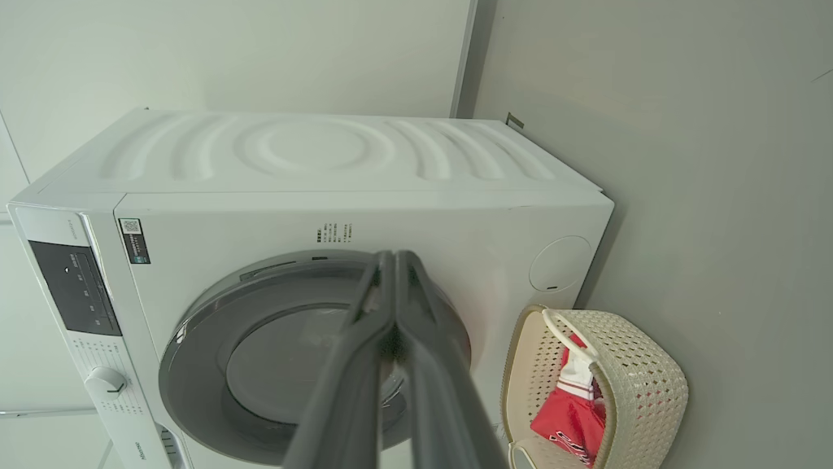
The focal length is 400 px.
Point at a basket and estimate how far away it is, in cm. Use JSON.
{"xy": [638, 374], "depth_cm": 44.4}
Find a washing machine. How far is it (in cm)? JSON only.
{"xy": [205, 225], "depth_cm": 50.2}
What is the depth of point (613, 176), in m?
0.581
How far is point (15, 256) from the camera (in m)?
1.090
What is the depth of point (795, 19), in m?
0.342
